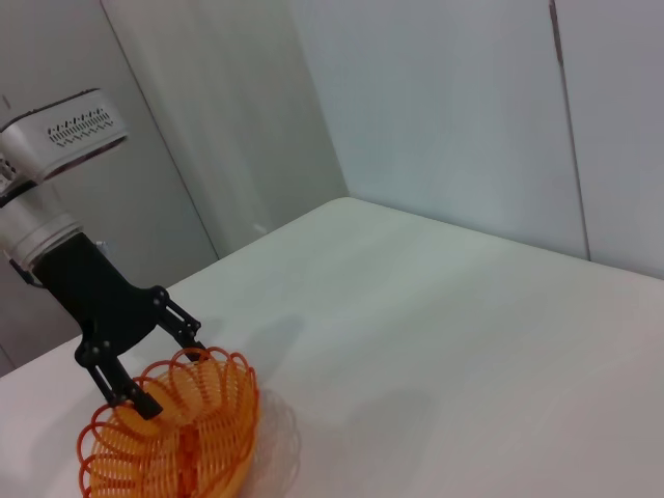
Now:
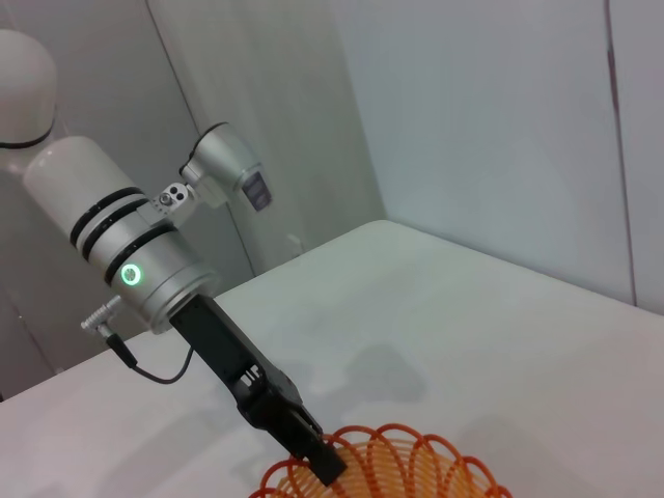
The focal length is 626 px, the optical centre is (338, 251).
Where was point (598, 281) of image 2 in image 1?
[551, 241]
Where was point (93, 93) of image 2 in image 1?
[47, 86]
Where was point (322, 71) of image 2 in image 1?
[278, 53]
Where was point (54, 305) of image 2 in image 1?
[16, 304]
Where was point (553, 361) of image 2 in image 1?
[510, 318]
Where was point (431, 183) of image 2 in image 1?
[389, 156]
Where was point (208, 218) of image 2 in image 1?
[171, 210]
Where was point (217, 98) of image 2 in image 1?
[174, 87]
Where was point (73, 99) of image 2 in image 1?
[26, 92]
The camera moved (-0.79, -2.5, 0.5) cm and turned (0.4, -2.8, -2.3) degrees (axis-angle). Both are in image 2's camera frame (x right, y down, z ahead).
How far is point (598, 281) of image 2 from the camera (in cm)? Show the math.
Same point in image 1: (551, 241)
Lens distortion: small
With the camera's turn undone = (551, 241) rotated by (-0.4, 2.8, 2.3) degrees = (586, 255)
Shift in y = 255 - 281 = -26 px
Pixels from centre = 255 - 251 = 4 px
Depth = (focal length * move down - pixels from centre * move ahead) / shift = (626 * (-2.5) - 4 * 0.5) / (-26) = (-1565 - 2) / (-26) = -1567 / (-26) = 60.3 cm
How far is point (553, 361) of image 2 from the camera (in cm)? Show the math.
Same point in image 1: (510, 318)
Lens distortion: small
With the camera's turn undone = (510, 318) rotated by (-0.4, 2.8, 2.3) degrees = (541, 331)
Shift in y = 331 - 361 = -30 px
Pixels from centre = 331 - 251 = 80 px
Depth = (focal length * move down - pixels from centre * move ahead) / shift = (626 * (-2.5) - 80 * 0.5) / (-30) = (-1565 - 40) / (-30) = -1605 / (-30) = 53.5 cm
